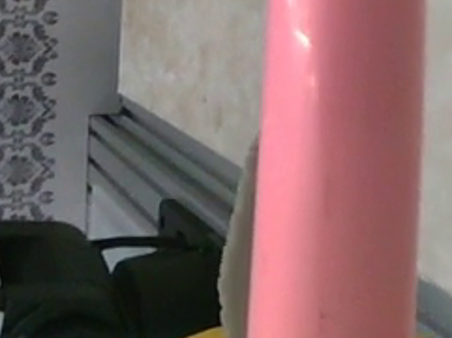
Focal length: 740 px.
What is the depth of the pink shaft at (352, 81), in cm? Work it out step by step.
Actual size ≈ 1.3 cm
Opposite edges: (265, 76), (420, 85)
Size in the image = √((420 - 265)² + (85 - 76)²) = 155 px
Distance from the camera = focal length · actual size / size in the image = 740 · 1.3 / 155 = 6.2 cm
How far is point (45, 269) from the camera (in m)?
0.389
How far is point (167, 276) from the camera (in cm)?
43.0
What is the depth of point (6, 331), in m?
0.364
